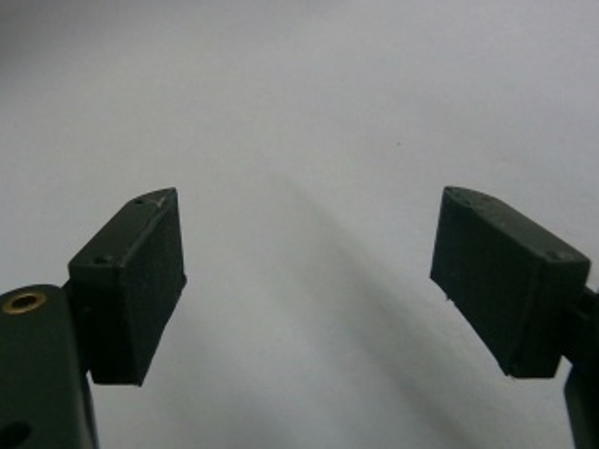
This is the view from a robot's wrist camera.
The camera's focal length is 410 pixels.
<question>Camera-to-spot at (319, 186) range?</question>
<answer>The camera is separated from the spot at (319, 186) by 16.9 centimetres.</answer>
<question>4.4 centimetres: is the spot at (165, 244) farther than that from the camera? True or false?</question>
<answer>True.</answer>
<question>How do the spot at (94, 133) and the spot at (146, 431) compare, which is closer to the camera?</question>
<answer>The nearer to the camera, of the spot at (94, 133) and the spot at (146, 431), is the spot at (146, 431).</answer>
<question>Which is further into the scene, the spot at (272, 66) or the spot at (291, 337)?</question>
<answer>Of the two, the spot at (272, 66) and the spot at (291, 337), the farther is the spot at (272, 66).</answer>
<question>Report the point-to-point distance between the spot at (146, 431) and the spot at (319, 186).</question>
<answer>Going straight from the spot at (146, 431) to the spot at (319, 186) covers 11.0 centimetres.</answer>
